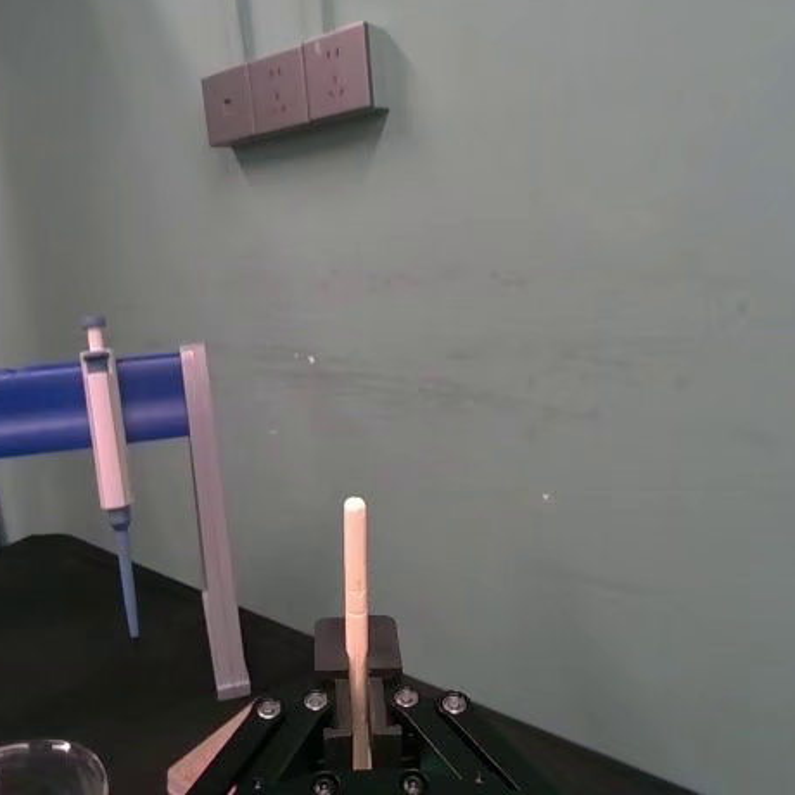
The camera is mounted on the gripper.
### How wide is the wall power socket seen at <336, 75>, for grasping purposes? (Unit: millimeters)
About 87 mm.

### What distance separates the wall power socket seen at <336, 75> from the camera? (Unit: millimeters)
About 753 mm.

